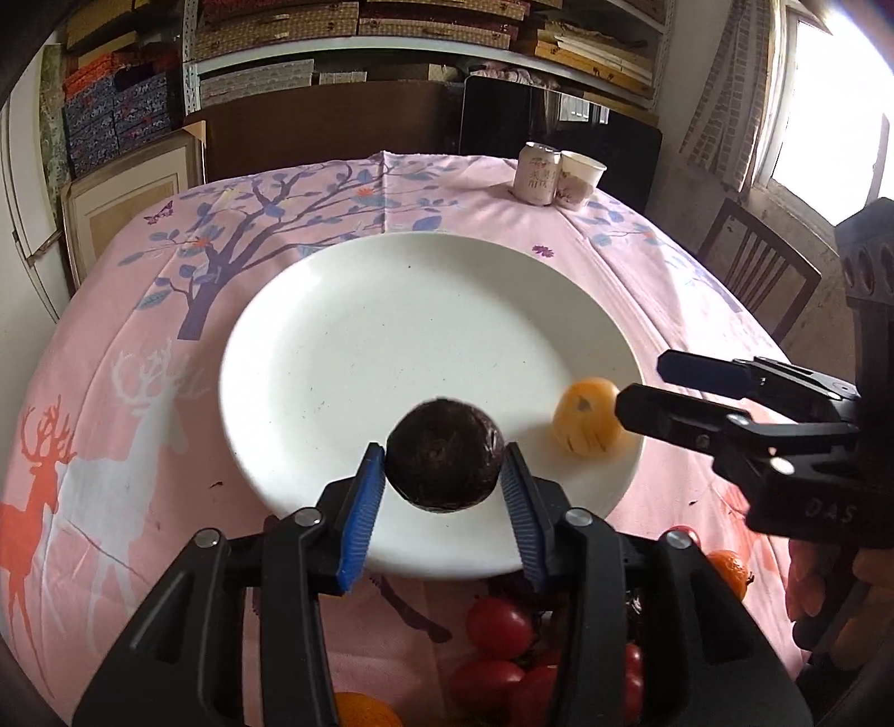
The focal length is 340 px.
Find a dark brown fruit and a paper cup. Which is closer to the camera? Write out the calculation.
Dark brown fruit: pixel (445, 450), depth ≈ 10.8 cm
Paper cup: pixel (579, 173), depth ≈ 42.5 cm
Compare the depths: 10.8 < 42.5
Closer: dark brown fruit
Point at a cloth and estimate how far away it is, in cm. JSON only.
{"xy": [160, 291], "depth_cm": 25.3}
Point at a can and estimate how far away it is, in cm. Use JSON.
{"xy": [538, 160], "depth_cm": 41.4}
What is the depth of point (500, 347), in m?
0.241
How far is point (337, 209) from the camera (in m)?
0.387
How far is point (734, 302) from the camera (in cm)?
34.8
